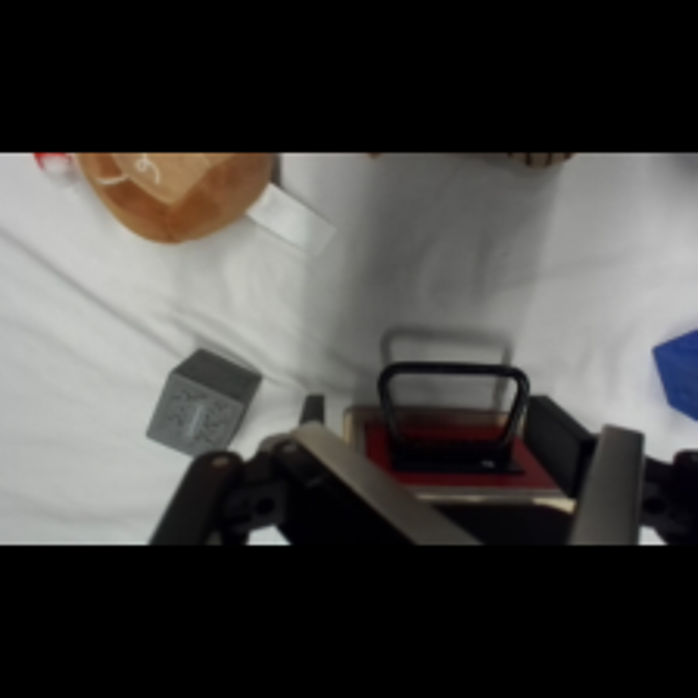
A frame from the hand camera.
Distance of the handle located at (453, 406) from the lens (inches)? Approximately 12.3 in.
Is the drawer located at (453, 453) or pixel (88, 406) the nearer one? The drawer located at (453, 453) is nearer the lens.
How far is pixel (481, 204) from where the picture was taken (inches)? 10.5 in.
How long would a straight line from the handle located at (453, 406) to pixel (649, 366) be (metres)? Approximately 0.157 m.
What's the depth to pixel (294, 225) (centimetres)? 26.5 cm, roughly.
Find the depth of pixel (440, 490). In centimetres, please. I'd estimate 22.9 cm.
